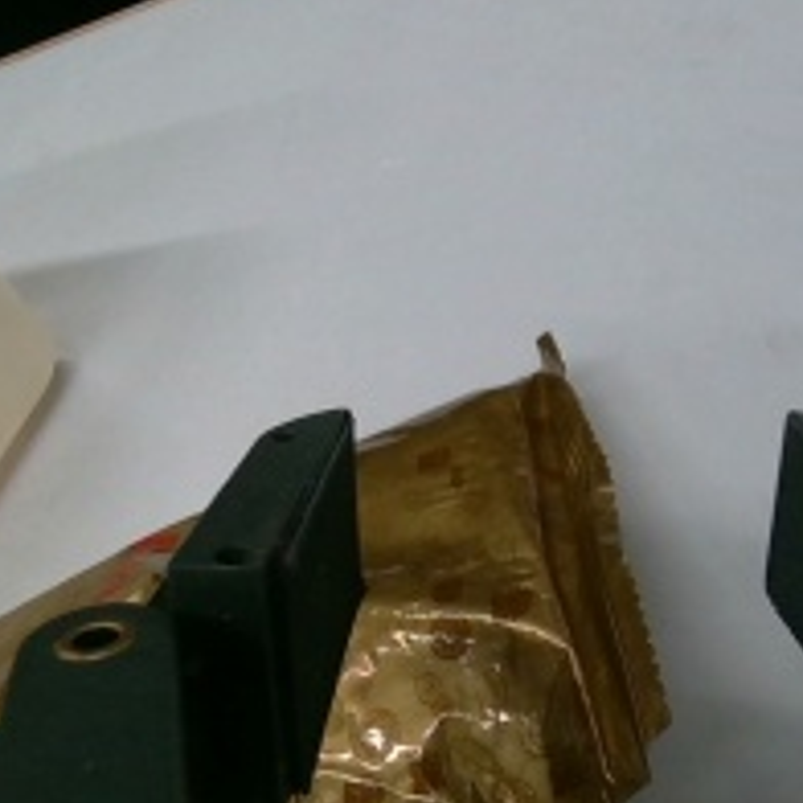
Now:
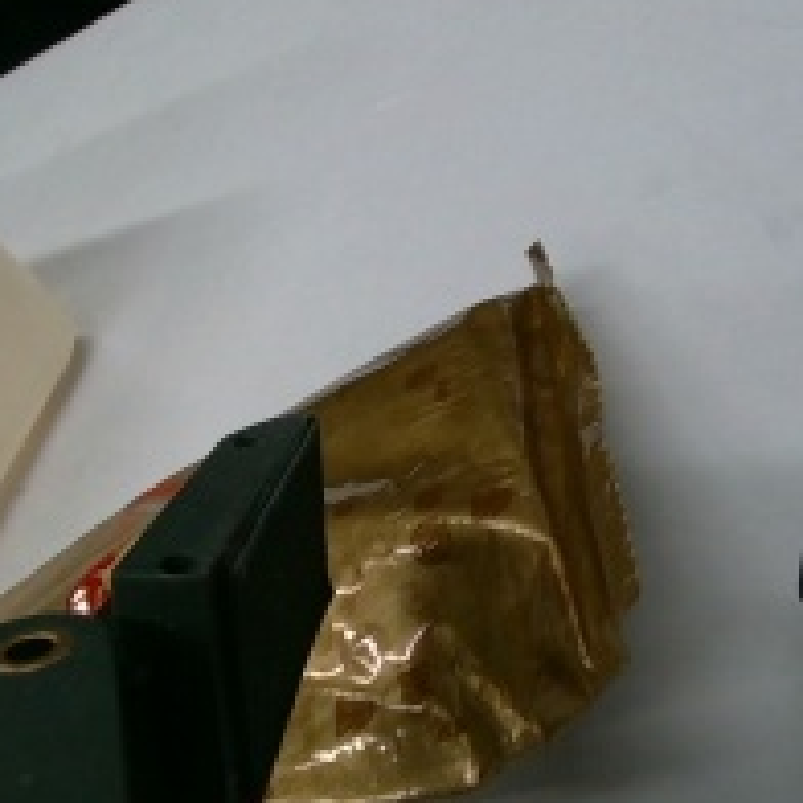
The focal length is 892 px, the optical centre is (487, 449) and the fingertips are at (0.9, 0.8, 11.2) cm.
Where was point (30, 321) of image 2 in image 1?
[14, 344]
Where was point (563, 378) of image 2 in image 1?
[574, 476]
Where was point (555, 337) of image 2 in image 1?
[565, 432]
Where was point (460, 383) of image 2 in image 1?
[476, 472]
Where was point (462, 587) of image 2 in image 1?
[479, 684]
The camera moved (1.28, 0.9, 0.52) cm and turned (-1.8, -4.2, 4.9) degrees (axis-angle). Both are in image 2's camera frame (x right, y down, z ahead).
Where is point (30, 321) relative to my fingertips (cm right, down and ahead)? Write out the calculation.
In image 1: (14, 344)
Lens distortion: small
With the camera's turn undone = (14, 344) rotated by (1.8, 4.2, -4.9) degrees = (85, 357)
Shift in x = 85 − 30 = 55 px
Pixels from centre = 85 − 487 = -402 px
Depth = (focal length × move right − pixels from centre × move ahead) ÷ shift = (892 × 1.28 − (-402) × 0.52) ÷ 55 = (1141.76 − (-209.04)) ÷ 55 = 1350.8 ÷ 55 = 24.6 cm
Right of the camera = (x − centre x) × depth ÷ focal length = (30 − 487) × 24.6 ÷ 892 = -12.6 cm
Down from the camera = (y − centre y) × depth ÷ focal length = (321 − 449) × 24.6 ÷ 892 = -3.5 cm
Offset = (right, down, depth) − fingertips = (-12.6, -3.5, 24.6) − (0.9, 0.8, 11.2) = (-13.5, -4.3, 13.4) cm
Would closing now pinch that exact spot? no
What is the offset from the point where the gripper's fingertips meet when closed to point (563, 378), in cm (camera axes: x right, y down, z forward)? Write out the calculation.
In image 1: (574, 476)
Lens distortion: small
With the camera's turn undone = (574, 476) rotated by (1.8, 4.2, -4.9) degrees = (641, 438)
Shift in x = 641 − 563 = 78 px
Pixels from centre = 641 − 487 = 154 px
Depth = (focal length × move right − pixels from centre × move ahead) ÷ shift = (892 × 1.28 − 154 × 0.52) ÷ 78 = (1141.76 − 80.08) ÷ 78 = 1061.68 ÷ 78 = 13.6 cm
Right of the camera = (x − centre x) × depth ÷ focal length = (563 − 487) × 13.6 ÷ 892 = 1.2 cm
Down from the camera = (y − centre y) × depth ÷ focal length = (378 − 449) × 13.6 ÷ 892 = -1.1 cm
Offset = (right, down, depth) − fingertips = (1.2, -1.1, 13.6) − (0.9, 0.8, 11.2) = (0.3, -1.9, 2.4) cm
Would closing now pinch that exact spot? no
